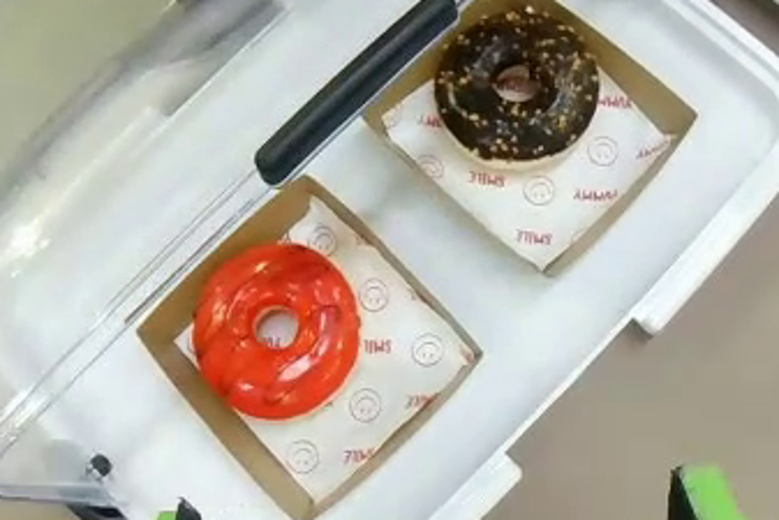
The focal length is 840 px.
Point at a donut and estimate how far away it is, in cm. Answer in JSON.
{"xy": [266, 380], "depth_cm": 42.7}
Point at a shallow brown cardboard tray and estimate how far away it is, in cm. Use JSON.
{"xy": [257, 461], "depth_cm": 43.8}
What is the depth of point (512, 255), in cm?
45.5
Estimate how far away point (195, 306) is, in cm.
45.6
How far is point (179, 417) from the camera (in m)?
0.457
